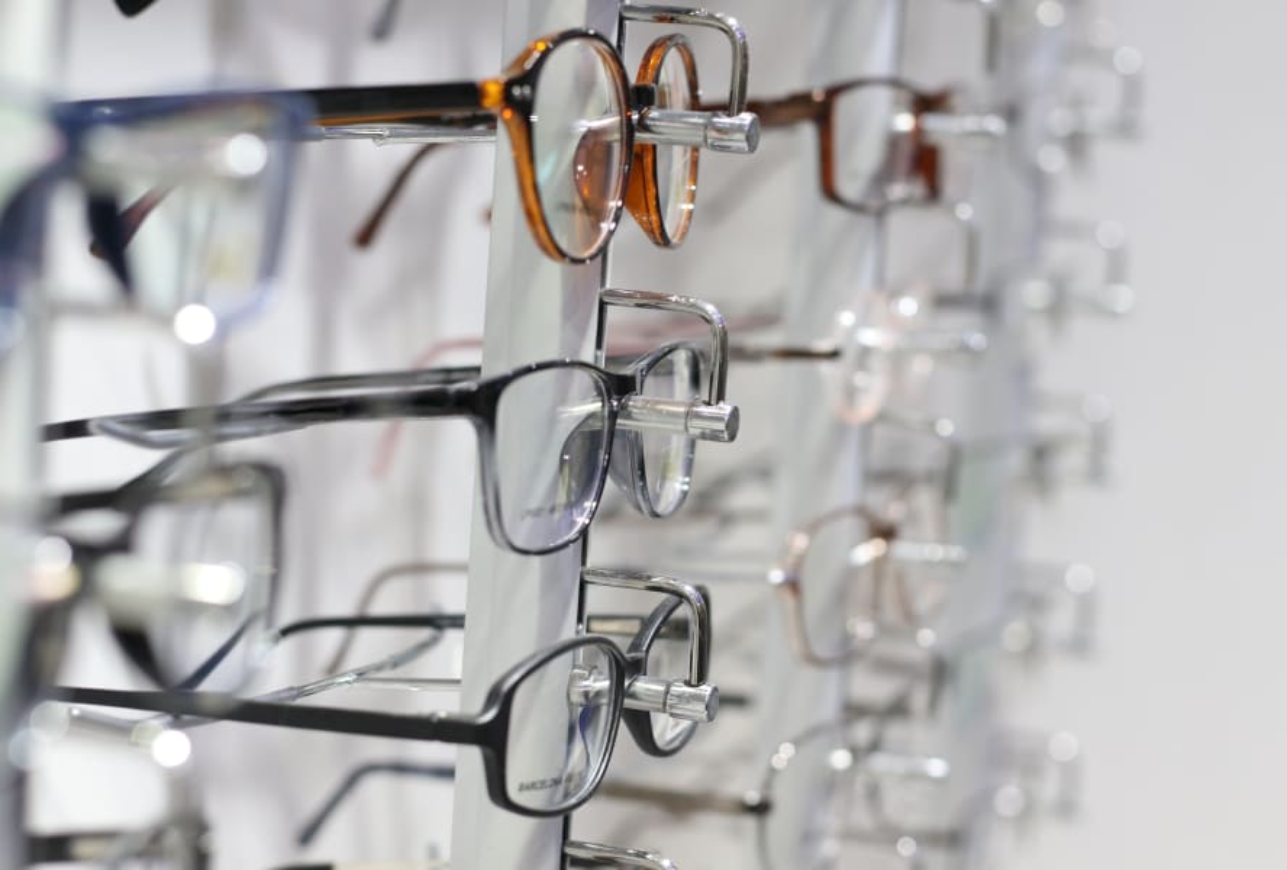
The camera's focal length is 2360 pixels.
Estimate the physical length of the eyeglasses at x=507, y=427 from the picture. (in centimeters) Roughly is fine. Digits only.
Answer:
14
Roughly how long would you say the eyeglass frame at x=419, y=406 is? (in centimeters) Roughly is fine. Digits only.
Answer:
13
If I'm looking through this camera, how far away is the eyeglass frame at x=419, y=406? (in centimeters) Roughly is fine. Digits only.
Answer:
45
